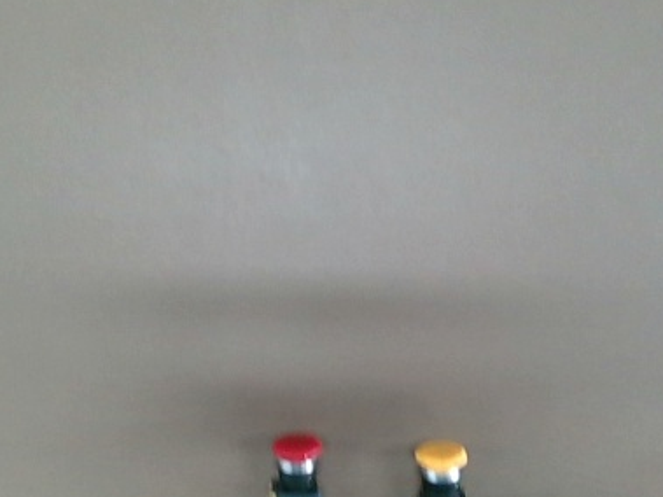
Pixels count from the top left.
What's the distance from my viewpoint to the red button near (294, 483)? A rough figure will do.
50cm
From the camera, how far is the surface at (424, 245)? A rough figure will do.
52cm
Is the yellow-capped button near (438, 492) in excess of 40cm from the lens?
yes
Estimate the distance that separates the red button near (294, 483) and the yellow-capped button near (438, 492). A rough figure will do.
11cm
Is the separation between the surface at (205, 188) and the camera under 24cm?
no
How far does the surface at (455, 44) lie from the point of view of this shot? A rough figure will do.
51cm
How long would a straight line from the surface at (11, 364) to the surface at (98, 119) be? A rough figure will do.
20cm
